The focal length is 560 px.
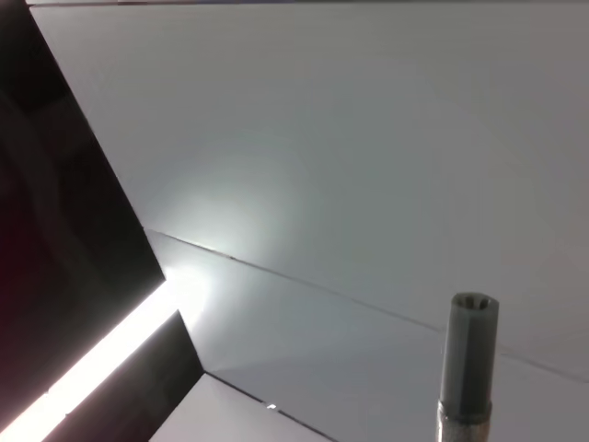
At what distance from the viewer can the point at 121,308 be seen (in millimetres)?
3555

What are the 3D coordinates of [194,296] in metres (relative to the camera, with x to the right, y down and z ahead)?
(-0.203, 0.141, 1.070)

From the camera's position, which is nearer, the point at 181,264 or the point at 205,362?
the point at 181,264

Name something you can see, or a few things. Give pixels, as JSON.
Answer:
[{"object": "grey rod", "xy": [470, 359]}]

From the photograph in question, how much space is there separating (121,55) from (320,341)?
50.9 cm

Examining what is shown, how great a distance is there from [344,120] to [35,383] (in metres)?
3.122

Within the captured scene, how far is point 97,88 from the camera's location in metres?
0.830

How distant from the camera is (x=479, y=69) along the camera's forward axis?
0.464 metres

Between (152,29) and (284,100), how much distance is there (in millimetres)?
196

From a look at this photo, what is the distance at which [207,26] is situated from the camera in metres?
0.617

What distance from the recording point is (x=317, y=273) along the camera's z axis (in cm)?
78.0

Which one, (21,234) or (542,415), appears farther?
(21,234)

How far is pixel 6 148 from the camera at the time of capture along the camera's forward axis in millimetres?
2739

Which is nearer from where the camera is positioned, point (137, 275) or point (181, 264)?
point (181, 264)

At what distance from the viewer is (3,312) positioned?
9.462ft

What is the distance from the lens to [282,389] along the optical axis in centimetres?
107.6

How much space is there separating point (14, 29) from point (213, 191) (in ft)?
7.843

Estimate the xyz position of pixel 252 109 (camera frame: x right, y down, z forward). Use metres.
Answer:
(-0.057, -0.134, 0.658)
